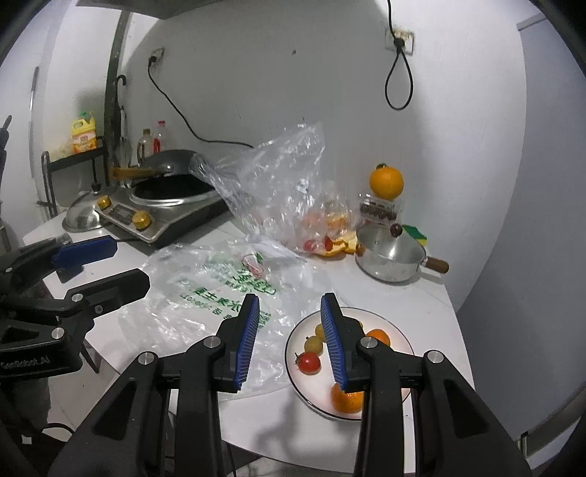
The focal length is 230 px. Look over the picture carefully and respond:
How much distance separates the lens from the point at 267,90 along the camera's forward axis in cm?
62.3

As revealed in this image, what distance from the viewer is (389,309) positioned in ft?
1.187

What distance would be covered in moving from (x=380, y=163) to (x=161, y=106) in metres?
0.905

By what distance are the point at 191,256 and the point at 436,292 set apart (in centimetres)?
51.8

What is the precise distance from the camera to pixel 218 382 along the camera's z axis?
60mm

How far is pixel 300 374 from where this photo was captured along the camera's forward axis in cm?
23.4

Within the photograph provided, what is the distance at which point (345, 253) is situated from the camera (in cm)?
52.1

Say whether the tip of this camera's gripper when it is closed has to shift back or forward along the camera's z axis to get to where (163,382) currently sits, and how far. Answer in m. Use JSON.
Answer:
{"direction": "back", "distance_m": 0.073}

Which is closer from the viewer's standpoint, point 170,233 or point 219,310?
point 219,310

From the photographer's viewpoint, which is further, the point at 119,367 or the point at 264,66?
the point at 264,66

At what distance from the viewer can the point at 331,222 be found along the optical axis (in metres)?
0.543

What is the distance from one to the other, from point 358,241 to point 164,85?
3.232ft

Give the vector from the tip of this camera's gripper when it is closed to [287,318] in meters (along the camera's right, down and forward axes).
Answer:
(-0.003, 0.081, 0.197)

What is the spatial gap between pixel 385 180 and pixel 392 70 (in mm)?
361

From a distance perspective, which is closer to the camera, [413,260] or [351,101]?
[413,260]

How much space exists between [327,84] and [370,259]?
533mm

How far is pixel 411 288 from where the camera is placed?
421 mm

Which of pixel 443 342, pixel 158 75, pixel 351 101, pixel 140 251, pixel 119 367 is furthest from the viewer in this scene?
pixel 158 75

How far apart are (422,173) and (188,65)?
95.1cm

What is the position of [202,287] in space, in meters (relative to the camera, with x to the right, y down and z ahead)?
(-0.150, 0.082, 0.365)

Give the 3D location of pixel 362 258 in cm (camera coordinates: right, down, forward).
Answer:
(15.2, 3.9, 45.5)

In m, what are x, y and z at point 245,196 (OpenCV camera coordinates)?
(-0.105, -0.105, 0.529)

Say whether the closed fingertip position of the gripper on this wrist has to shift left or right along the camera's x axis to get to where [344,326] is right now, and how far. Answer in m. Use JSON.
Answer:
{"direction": "right", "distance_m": 0.022}

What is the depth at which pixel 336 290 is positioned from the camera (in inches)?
15.73

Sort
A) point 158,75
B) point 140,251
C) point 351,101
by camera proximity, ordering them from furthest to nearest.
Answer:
point 158,75, point 351,101, point 140,251

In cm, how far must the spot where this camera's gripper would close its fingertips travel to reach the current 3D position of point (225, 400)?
17.7

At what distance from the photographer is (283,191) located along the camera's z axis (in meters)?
0.466
